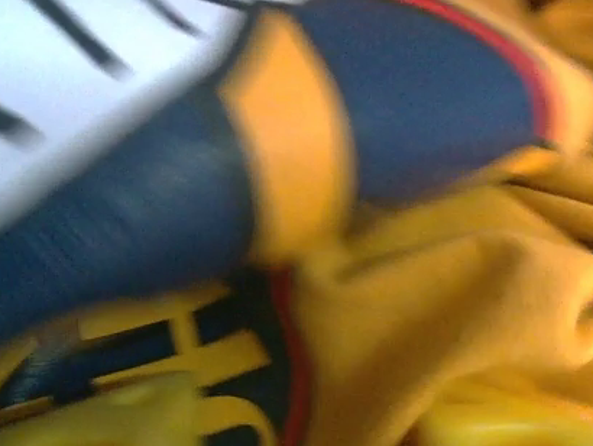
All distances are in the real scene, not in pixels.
how far is it the spot at (357, 294) to the spot at (326, 313)
Answer:
0.5 cm
Depth of the spot at (210, 301) from the viewer?
Answer:
8.2 cm
I'm wondering how far the spot at (210, 301) is from the spot at (423, 420).
Answer:
3.2 cm
What depth would a depth sensor at the camera report for the spot at (33, 438)?
Answer:
7.0 cm
I want to know how far the spot at (545, 411) is from the camera.
Answer:
7.4 cm
does the spot at (279, 391) exceed 4.8 cm in distance from the camera
(Y/N)
Answer:
Y
So how far away from us is the spot at (357, 294) in this picture?
Answer:
7.4 cm
